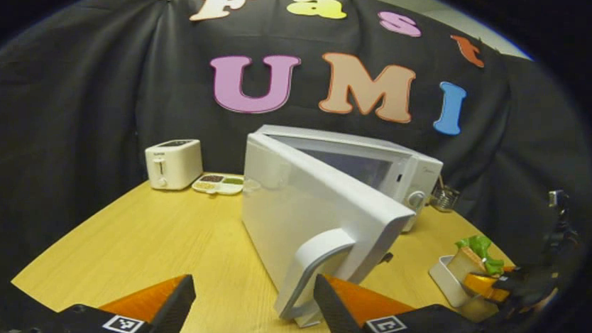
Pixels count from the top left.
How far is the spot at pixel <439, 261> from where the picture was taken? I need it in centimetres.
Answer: 33.0 centimetres
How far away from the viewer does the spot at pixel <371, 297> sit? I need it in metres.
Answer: 0.105 metres
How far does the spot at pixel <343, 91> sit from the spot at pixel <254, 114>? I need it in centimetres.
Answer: 31.7 centimetres
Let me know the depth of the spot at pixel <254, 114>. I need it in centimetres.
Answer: 74.6 centimetres
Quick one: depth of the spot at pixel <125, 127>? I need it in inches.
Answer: 25.6 inches
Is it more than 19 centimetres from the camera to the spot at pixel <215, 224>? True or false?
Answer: true
